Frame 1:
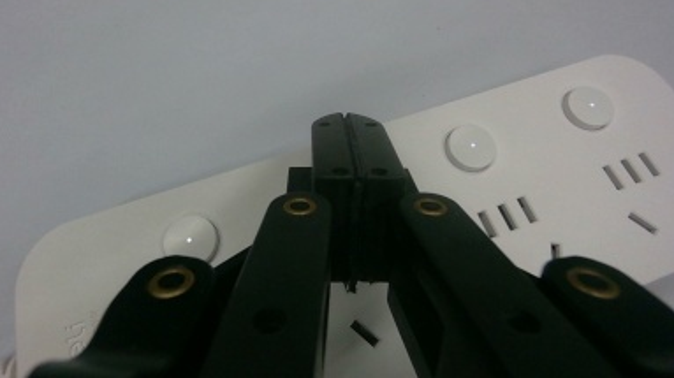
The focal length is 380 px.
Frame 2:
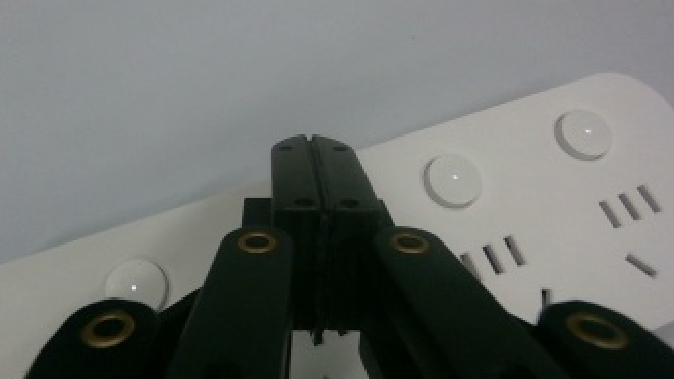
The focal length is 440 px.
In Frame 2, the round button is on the right.
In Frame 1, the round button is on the right.
